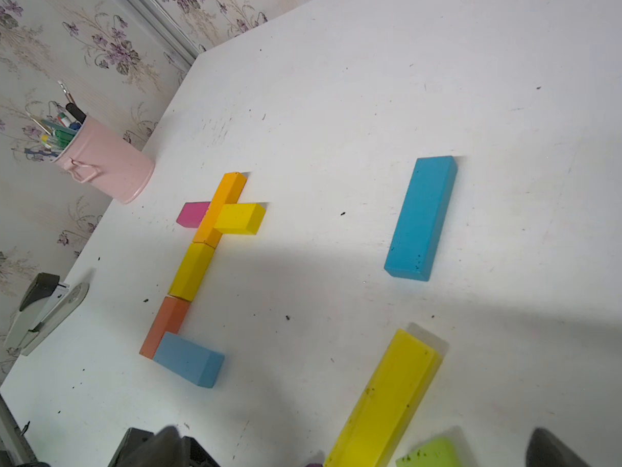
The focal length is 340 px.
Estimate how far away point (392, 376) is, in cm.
20.8
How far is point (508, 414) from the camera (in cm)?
18.0
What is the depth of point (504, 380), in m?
0.188
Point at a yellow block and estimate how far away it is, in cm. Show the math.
Position in the image: (393, 394)
Edges: (356, 404), (404, 430)
Size in the image = √((404 − 356)² + (430 − 404)²) = 55 px
Actual size ≈ 3.1 cm
Depth = focal length × actual size ÷ size in the image = 340 × 3.1 ÷ 55 = 19.2 cm
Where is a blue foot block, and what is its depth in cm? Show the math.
Position in the image: (434, 174)
Edges: (405, 278), (436, 157)
Size in the image = √((436 − 405)² + (278 − 157)²) = 125 px
Actual size ≈ 9.2 cm
Depth = focal length × actual size ÷ size in the image = 340 × 9.2 ÷ 125 = 25.0 cm
